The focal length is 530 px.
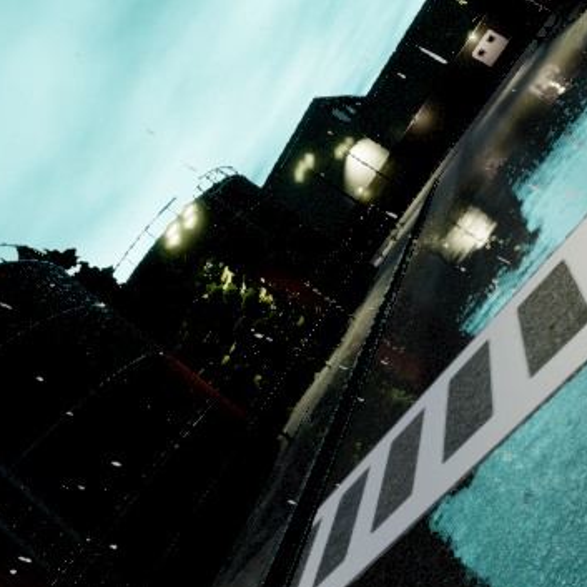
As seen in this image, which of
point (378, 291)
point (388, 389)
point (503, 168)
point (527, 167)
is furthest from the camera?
point (378, 291)

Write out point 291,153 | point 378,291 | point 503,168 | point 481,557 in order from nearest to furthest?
point 481,557 → point 503,168 → point 378,291 → point 291,153

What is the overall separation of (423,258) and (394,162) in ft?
141

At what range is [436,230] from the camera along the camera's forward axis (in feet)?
70.9

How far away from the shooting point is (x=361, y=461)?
940cm

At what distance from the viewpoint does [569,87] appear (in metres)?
14.6

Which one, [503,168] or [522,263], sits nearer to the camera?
[522,263]

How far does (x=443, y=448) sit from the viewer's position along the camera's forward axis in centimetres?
650

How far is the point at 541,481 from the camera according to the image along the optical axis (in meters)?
4.32

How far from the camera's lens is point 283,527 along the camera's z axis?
10.1 metres

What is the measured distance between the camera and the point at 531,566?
3.83 meters

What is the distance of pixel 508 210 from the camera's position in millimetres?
11626

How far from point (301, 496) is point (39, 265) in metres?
15.4

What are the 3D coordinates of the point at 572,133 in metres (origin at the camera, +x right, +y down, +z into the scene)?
(5.44, -3.18, 10.69)

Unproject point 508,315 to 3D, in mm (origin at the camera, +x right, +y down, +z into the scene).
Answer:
(2800, 240, 7377)

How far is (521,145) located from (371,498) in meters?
12.1

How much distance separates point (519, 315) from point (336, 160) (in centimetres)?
5751

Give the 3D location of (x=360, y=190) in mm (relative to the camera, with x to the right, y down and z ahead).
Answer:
(7672, -12333, 62426)

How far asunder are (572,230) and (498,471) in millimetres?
3693

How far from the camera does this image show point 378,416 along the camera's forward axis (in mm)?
10365

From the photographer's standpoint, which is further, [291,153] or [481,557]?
[291,153]

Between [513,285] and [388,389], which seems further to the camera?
[388,389]

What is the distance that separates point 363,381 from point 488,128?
23.1 metres
